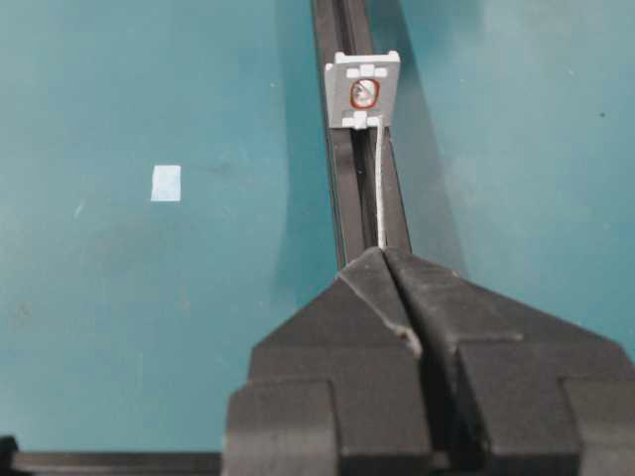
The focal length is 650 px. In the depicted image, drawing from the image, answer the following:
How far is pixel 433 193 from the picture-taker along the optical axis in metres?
0.247

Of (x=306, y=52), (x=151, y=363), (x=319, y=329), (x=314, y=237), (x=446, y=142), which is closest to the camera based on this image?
(x=319, y=329)

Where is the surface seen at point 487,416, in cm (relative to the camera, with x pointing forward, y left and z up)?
(7.3, -2.0, -1.9)

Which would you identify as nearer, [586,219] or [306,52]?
[586,219]

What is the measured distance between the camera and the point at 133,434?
189 mm

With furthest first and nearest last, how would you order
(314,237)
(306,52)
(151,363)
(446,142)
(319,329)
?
(306,52) → (446,142) → (314,237) → (151,363) → (319,329)

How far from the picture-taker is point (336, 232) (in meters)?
0.200

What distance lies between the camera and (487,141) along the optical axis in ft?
0.868

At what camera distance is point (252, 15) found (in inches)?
12.11

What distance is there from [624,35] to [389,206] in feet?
0.632

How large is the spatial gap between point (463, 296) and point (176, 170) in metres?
0.167

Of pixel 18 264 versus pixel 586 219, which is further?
pixel 586 219

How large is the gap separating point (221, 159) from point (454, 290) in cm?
16.0

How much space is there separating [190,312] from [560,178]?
15.2 cm

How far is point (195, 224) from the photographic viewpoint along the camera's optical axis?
9.22 inches

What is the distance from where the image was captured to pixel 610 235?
0.781ft

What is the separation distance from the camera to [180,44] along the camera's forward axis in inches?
11.55

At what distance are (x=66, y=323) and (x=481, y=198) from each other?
0.510 feet

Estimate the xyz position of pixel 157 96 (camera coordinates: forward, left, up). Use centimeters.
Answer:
(27.3, 6.6, 6.4)

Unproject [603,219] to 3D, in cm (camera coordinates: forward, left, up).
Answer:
(24.2, -10.9, 1.0)

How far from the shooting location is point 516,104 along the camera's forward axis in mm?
278

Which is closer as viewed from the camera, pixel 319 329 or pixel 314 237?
pixel 319 329

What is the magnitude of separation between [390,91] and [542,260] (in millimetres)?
84
